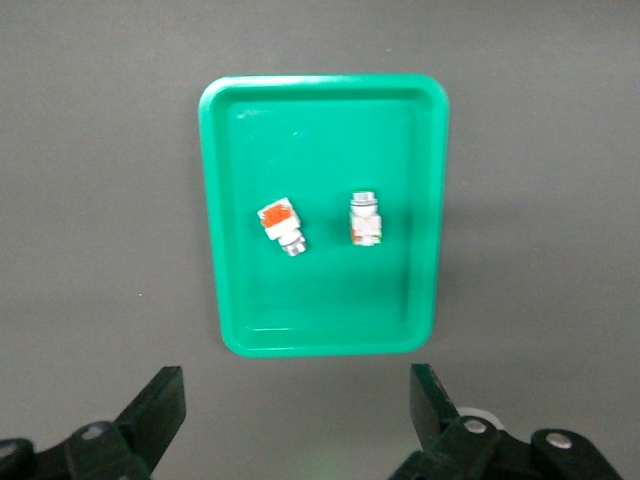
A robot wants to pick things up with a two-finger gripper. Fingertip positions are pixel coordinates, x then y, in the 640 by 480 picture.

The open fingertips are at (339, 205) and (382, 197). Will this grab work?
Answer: Yes

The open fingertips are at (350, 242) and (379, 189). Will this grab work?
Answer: Yes

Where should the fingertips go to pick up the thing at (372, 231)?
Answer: [[341, 216], [384, 212]]

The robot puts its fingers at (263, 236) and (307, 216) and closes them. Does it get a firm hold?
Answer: Yes

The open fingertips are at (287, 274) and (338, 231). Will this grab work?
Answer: No

